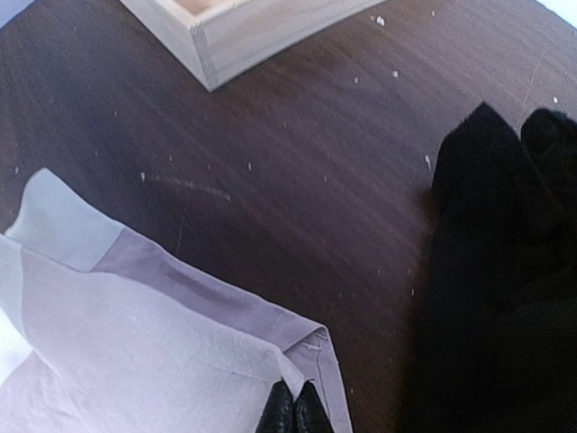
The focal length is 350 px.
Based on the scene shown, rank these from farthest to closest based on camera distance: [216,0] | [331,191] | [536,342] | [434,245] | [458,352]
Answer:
[216,0], [331,191], [434,245], [458,352], [536,342]

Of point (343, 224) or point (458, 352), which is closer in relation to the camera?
point (458, 352)

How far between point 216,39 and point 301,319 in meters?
0.15

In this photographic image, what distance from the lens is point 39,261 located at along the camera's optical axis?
0.15m

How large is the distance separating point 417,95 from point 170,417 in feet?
0.69

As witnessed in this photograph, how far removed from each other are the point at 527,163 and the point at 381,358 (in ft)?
0.34

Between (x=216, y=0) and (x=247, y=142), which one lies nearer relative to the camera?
(x=247, y=142)

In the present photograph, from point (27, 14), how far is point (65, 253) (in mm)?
327

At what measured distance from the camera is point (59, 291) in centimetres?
14.6

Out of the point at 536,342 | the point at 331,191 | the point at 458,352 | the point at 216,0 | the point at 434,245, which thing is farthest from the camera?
the point at 216,0

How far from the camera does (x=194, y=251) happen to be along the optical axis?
6.21 inches

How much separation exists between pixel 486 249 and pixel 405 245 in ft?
0.12

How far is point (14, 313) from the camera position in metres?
0.14

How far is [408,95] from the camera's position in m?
0.19

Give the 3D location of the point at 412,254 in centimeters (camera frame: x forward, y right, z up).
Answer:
(15.2, 5.7, -1.7)

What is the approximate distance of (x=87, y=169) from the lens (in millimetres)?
179

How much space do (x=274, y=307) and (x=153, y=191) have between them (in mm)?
87

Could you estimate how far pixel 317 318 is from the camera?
14.4 cm

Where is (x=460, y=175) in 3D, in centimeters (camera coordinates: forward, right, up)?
(13.9, 7.6, 1.8)

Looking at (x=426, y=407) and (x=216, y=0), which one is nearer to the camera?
(x=426, y=407)

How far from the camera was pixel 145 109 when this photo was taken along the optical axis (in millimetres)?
192

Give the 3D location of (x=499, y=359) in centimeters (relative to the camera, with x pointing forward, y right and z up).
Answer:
(11.2, 8.4, -5.7)

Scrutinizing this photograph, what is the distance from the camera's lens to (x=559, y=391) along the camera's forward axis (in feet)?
0.28
